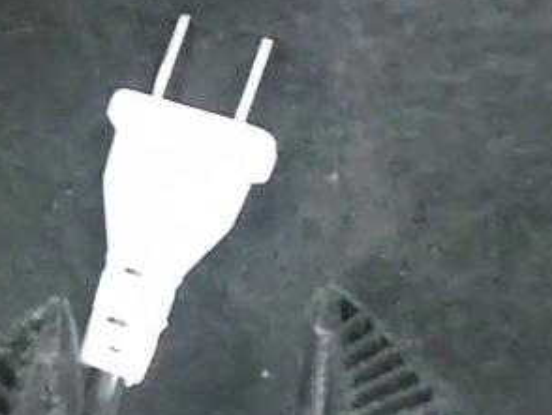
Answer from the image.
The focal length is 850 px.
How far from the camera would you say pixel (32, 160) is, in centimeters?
13.2 centimeters
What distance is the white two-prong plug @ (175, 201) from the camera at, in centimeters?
12.7 centimeters
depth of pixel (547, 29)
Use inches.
5.5 inches
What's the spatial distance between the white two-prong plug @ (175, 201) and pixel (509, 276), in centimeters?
6.2 centimeters
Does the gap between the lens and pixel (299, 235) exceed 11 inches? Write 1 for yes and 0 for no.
0
